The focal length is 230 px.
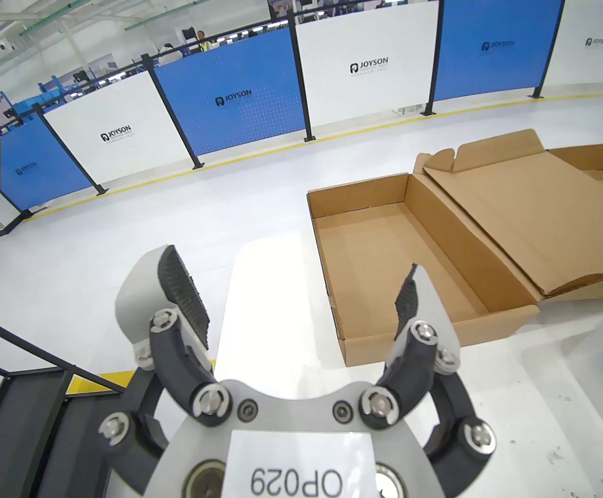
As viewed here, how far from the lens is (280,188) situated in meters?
2.01

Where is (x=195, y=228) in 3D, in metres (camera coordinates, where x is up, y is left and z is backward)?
(0.215, 0.797, -1.829)

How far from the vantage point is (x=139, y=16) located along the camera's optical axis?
289.1 centimetres

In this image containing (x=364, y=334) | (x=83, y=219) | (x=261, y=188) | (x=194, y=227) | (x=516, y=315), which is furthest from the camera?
(x=83, y=219)

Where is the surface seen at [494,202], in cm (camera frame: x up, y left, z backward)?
(8.9, -34.4, -36.8)

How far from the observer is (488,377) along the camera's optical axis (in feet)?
0.77

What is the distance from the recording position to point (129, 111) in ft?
7.64

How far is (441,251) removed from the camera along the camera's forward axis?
374mm

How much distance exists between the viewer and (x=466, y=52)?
7.044 ft

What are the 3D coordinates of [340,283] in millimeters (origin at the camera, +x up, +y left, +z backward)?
(-45, -76, -358)

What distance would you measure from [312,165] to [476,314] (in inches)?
84.00

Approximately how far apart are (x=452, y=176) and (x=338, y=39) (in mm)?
2547

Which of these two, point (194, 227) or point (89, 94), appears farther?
point (89, 94)

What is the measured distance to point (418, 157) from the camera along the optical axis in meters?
0.45

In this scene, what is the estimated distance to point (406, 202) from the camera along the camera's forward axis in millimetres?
471

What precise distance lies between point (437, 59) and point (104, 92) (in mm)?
3486

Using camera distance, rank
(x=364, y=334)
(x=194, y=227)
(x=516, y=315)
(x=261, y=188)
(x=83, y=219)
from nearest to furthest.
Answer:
(x=516, y=315), (x=364, y=334), (x=194, y=227), (x=261, y=188), (x=83, y=219)

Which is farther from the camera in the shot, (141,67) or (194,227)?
(141,67)

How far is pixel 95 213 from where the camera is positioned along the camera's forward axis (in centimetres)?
236.8

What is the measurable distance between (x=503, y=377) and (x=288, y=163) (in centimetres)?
238.4

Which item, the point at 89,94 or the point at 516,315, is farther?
the point at 89,94

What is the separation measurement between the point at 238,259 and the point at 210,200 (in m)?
1.87

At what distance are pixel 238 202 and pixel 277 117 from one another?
51.97 inches
